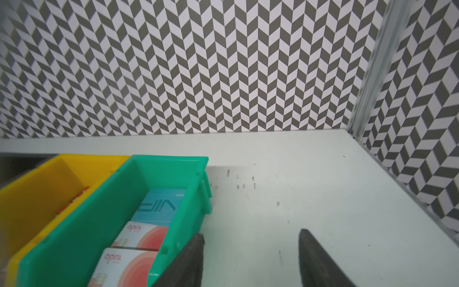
gripper advance to level with the green bin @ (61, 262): 2.3 cm
EE-frame vertical error the green bin: Down 6.2 cm
left or right from the gripper to the green bin: Left
